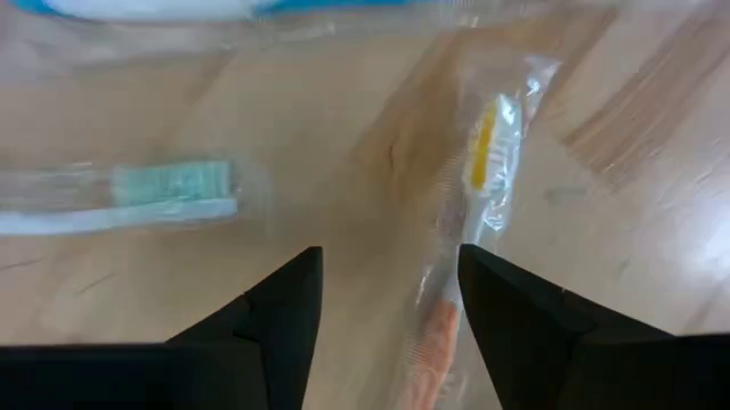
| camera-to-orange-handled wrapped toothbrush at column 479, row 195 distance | 0.117 m |
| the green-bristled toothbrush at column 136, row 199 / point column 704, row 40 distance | 0.187 m |
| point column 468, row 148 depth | 0.115 m |
